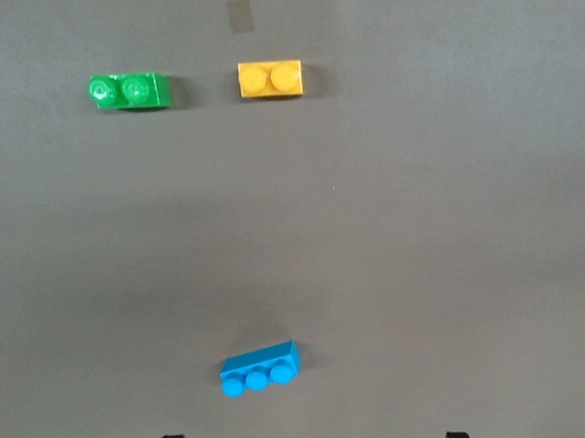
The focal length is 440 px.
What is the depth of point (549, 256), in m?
0.557
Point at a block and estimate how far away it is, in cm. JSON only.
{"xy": [276, 364], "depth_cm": 55.5}
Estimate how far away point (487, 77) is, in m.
0.478
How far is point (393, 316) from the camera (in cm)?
58.0
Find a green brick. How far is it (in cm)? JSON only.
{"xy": [114, 90], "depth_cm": 42.7}
